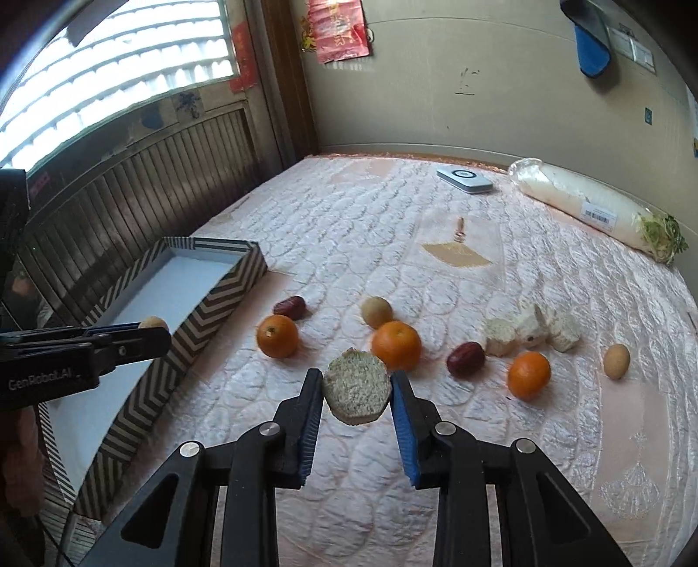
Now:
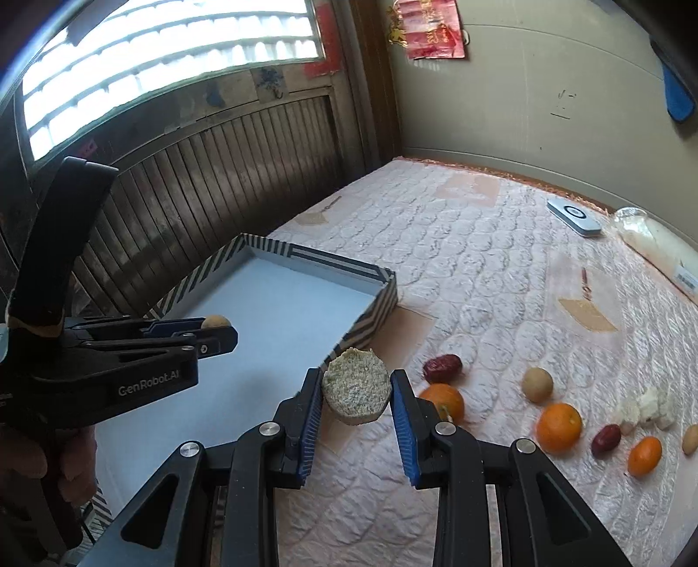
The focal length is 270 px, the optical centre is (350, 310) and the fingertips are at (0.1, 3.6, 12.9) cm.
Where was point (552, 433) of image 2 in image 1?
[380, 347]
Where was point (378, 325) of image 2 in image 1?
[248, 285]
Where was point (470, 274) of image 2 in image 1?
[335, 238]
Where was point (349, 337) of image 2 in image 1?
[212, 295]
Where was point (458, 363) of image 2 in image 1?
[300, 301]
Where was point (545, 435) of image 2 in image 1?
[377, 352]
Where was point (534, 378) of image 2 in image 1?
[368, 305]
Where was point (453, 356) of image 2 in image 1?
[296, 297]
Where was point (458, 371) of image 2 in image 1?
[302, 309]
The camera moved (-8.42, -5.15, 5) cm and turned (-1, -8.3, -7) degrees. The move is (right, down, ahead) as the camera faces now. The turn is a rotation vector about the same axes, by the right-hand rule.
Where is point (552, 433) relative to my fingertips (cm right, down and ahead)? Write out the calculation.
Same point in image 1: (380, 347)
Lens distortion: too large to triangulate
Depth: about 11.8 cm
Right of the camera: about 12.4 cm
Down from the camera: about 7.6 cm
From the fingertips = (right, down, depth) - fingertips = (12.4, 7.6, 11.8) - (0.1, 3.6, 12.9) = (12.3, 4.0, -1.1) cm
Would the fingertips close on that exact spot? no
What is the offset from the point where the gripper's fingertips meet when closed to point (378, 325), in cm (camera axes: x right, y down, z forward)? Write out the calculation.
Same point in image 1: (248, 285)
Lens distortion: too large to triangulate
Depth: about 21.9 cm
Right of the camera = (x - centre x) * depth / focal length = (378 - 350) * 21.9 / 270 = 2.3 cm
Down from the camera = (y - centre y) * depth / focal length = (325 - 310) * 21.9 / 270 = 1.2 cm
From the fingertips = (right, down, depth) - fingertips = (2.3, 1.2, 21.9) - (0.1, 3.6, 12.9) = (2.2, -2.4, 9.0) cm
Would the fingertips close on that exact spot? no
